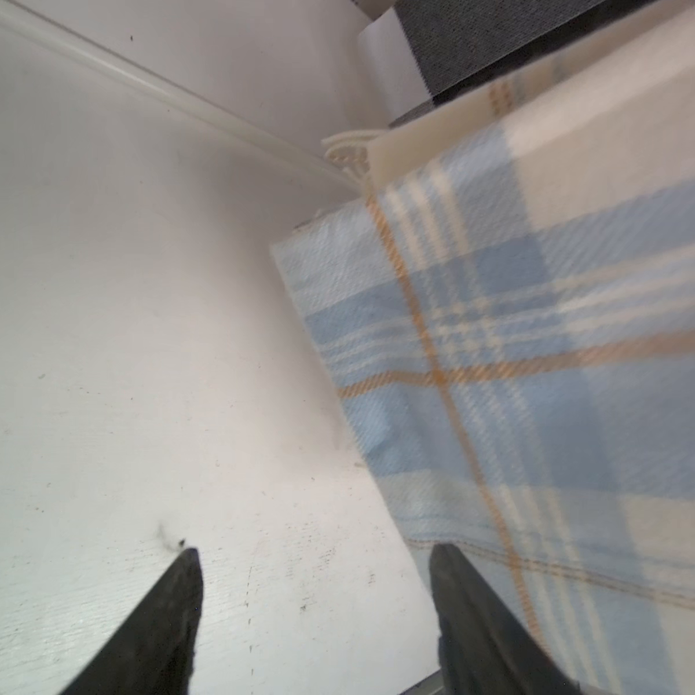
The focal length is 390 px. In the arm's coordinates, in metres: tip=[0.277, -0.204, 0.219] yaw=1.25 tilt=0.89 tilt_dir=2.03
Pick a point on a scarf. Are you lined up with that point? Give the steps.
Scarf: pixel (617, 360)
Where the gripper would land, going straight down: (113, 456)
Error right in the picture ~ 0.068 m
Error up in the picture ~ 0.048 m
Picture right, in the arm's axes = (cos(yaw), sin(yaw)) = (cos(1.25), sin(1.25)) = (0.315, 0.949)
Picture up, in the arm's axes = (-sin(yaw), cos(yaw)) = (-0.949, 0.315)
Move = error right * picture right + error up * picture up = 0.068 * (0.315, 0.949) + 0.048 * (-0.949, 0.315) = (-0.024, 0.080) m
New position = tip + move = (0.277, -0.204) + (-0.024, 0.080) = (0.253, -0.124) m
Distance to move = sqrt((-0.024)**2 + 0.080**2) = 0.084 m
Lined up (within 0.02 m)? 0.084 >= 0.02, so no
